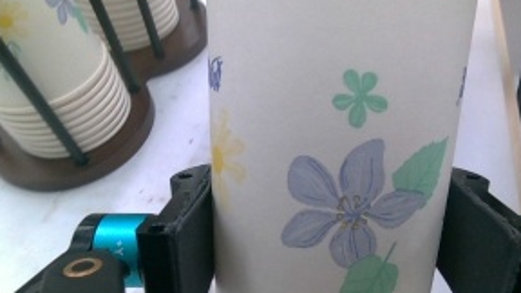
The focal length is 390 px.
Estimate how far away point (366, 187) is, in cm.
6.9
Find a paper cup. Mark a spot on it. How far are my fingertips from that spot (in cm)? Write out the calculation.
Where the fingertips would meet: at (323, 216), depth ≈ 11.4 cm
Paper cup: at (339, 46), depth ≈ 6.1 cm
Forward = object depth - fingertip depth = 6.1 - 11.4 = -5.3 cm
Right of the fingertips ≈ -0.2 cm
Down from the fingertips ≈ -3.0 cm
Straight-line distance = sqrt(forward^2 + right^2 + down^2) = sqrt((-5.3)^2 + (-0.2)^2 + (-3.0)^2) = 6.1 cm
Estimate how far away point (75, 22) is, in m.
0.199
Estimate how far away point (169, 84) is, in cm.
28.5
